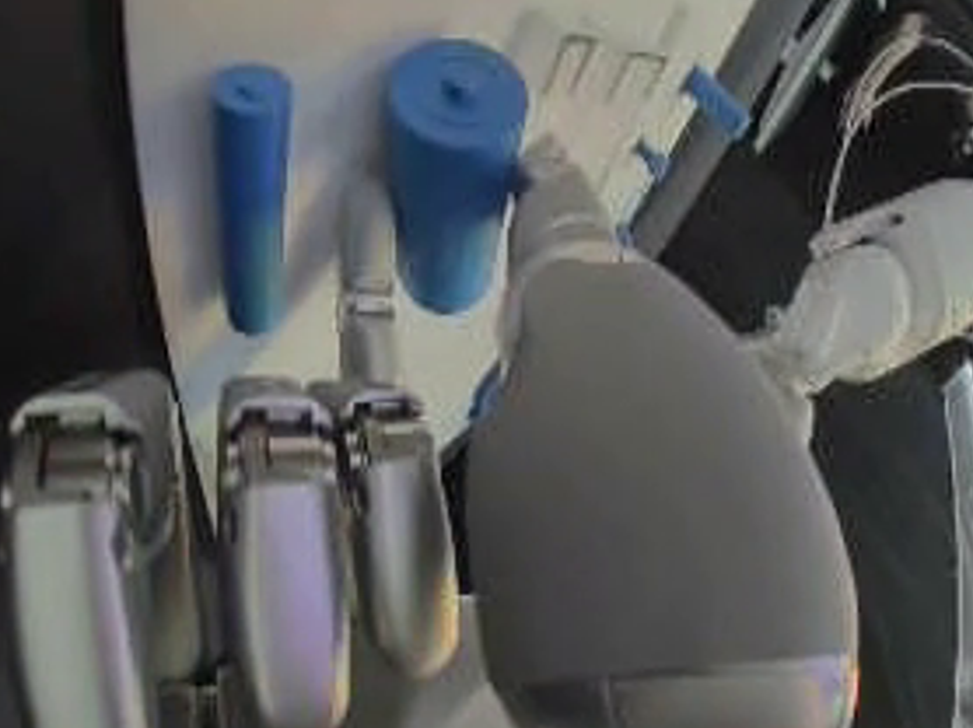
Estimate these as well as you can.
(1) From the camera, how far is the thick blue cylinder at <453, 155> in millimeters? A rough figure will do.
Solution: 102 mm
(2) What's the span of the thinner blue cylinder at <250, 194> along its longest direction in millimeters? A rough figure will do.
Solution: 49 mm
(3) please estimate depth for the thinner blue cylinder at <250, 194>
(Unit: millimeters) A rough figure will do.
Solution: 81 mm
